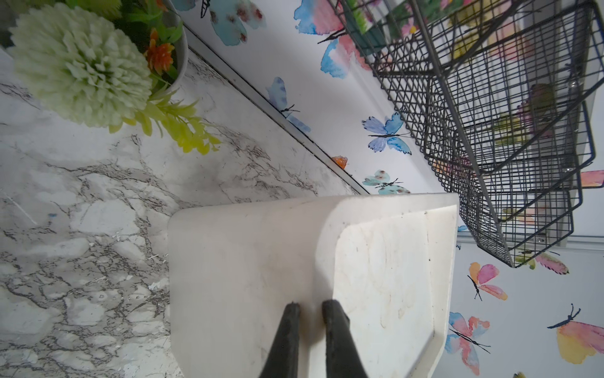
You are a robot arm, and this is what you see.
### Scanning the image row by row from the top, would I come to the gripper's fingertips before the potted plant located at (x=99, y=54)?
No

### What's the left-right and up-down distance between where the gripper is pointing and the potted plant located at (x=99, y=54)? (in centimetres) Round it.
Left: 12 cm, up: 10 cm

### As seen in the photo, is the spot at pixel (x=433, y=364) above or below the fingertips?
Below

